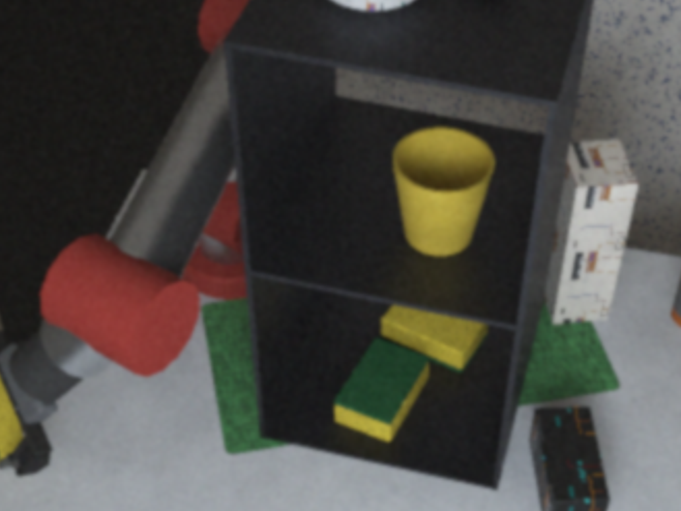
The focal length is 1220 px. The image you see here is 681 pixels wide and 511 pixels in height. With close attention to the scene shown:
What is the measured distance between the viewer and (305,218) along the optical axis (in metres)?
1.155

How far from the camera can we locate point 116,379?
133.8cm

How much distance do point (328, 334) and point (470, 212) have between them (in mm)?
346

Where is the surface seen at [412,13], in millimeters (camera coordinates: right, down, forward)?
(57, -189, 965)

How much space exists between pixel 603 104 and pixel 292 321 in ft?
2.220

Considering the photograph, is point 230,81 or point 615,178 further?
point 615,178

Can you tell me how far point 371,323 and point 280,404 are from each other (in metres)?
0.153

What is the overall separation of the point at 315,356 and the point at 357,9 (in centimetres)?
49.5

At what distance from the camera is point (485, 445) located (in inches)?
49.63

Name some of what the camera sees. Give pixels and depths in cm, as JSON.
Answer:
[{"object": "sponge", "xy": [381, 389], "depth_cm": 127.2}, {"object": "box", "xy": [590, 232], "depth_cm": 129.4}, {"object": "cup", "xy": [441, 168], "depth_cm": 113.3}]

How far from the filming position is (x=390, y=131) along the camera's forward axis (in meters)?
1.248

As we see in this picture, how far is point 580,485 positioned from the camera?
3.817 feet

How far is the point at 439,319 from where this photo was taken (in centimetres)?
134.5

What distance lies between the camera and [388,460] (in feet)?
4.098

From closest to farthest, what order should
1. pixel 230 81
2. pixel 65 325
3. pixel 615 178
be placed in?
pixel 230 81 < pixel 65 325 < pixel 615 178

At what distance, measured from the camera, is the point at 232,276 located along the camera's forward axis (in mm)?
1400

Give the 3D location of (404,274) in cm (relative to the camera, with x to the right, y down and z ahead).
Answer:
(5.8, 1.7, 110.1)
